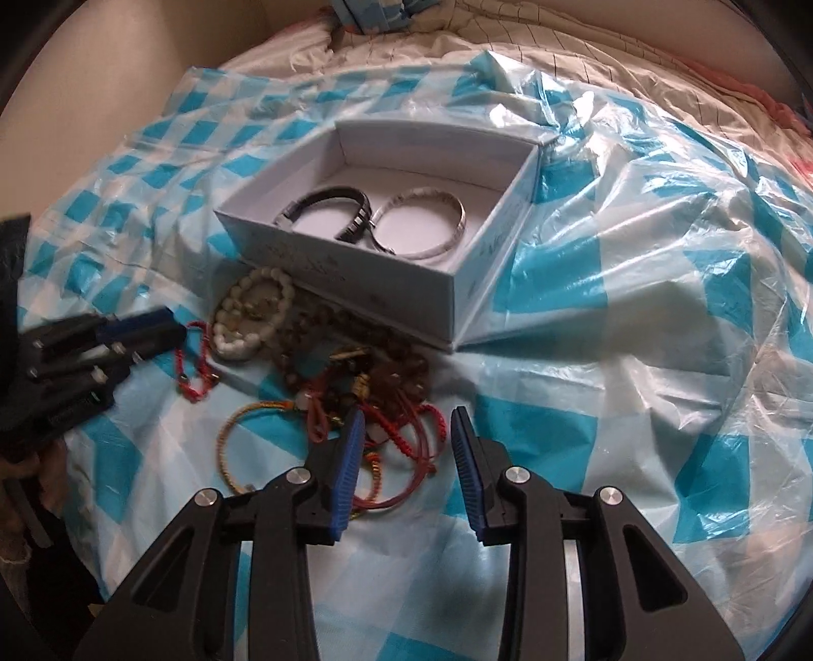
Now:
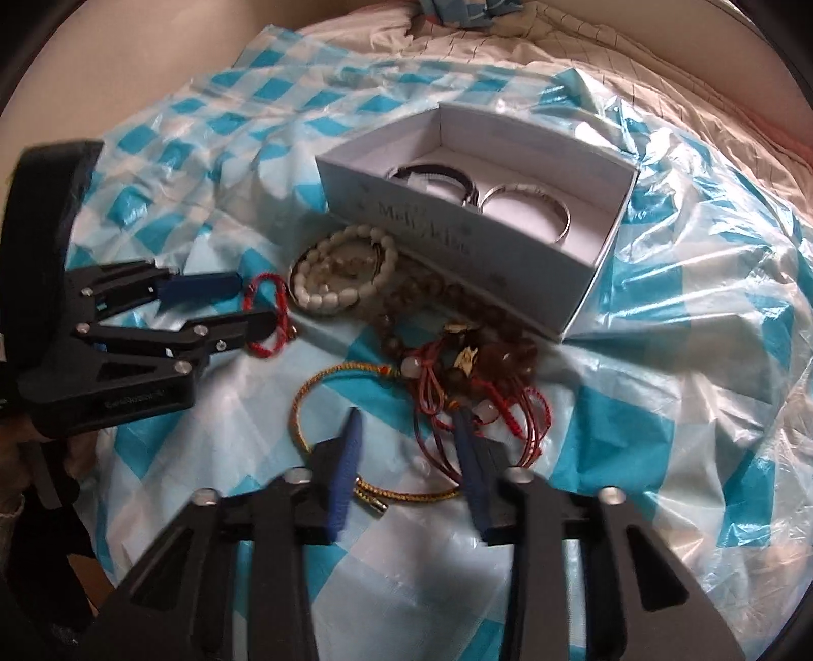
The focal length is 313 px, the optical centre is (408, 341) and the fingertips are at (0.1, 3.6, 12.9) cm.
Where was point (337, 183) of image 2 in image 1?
[237, 232]
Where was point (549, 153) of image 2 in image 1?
[448, 148]
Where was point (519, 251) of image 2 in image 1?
[383, 272]
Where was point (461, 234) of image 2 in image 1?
[332, 265]
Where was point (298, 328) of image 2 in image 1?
[219, 375]
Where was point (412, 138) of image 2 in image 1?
[313, 164]
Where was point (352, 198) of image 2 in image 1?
[250, 244]
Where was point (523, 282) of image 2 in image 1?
[397, 300]
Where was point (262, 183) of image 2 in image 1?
[182, 239]
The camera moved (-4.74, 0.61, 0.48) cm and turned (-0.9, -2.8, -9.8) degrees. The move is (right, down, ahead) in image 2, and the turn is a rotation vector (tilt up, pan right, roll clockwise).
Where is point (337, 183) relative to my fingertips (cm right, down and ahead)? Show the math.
Same point in image 1: (237, 232)
Lens distortion: too large to triangulate
Estimated depth ≈ 17.5 cm
Right of the camera ≈ -4.4 cm
Down from the camera ≈ -9.9 cm
From the fingertips = (right, down, depth) − fingertips = (-4.4, -9.9, 17.5) − (0.1, 3.6, 12.9) = (-4.5, -13.5, 4.6) cm
Between the fingers? no
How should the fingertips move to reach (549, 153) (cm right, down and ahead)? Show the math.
Same point in image 1: (448, 148)
Lens distortion: too large to triangulate
Estimated depth ≈ 19.2 cm
Right of the camera ≈ 10.9 cm
Down from the camera ≈ -14.5 cm
From the fingertips = (right, down, depth) − fingertips = (10.9, -14.5, 19.2) − (0.1, 3.6, 12.9) = (10.8, -18.1, 6.3) cm
Between the fingers? no
